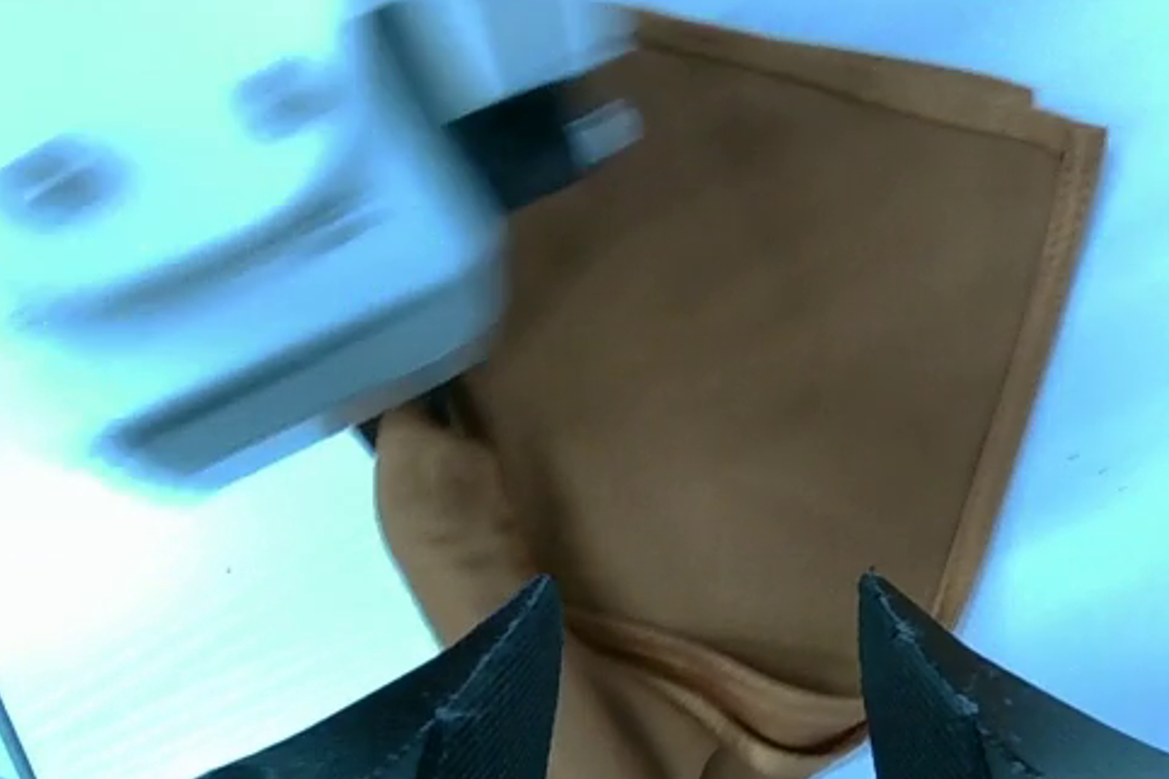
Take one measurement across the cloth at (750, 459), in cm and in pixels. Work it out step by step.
Physical size ≈ 14.1 cm
Edges: (506, 312), (968, 590)
Size in the image = √((968 - 506)² + (590 - 312)²) = 539 px
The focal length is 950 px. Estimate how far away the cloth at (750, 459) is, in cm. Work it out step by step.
Depth = focal length · physical size / size in the image = 950 · 14.1 / 539 = 24.9 cm
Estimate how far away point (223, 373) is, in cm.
8.3
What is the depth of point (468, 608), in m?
0.238
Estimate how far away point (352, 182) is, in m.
0.081
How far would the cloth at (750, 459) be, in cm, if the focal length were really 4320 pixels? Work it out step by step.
Depth = focal length · physical size / size in the image = 4320 · 14.1 / 539 = 113.0 cm
